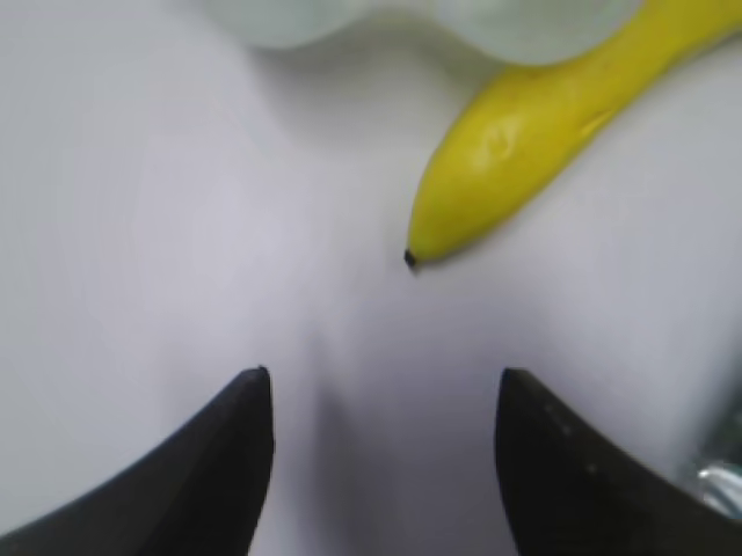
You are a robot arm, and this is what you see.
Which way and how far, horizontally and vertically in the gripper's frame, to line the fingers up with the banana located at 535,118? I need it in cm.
right: 4.1 cm and up: 5.2 cm
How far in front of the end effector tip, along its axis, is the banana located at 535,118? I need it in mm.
56 mm
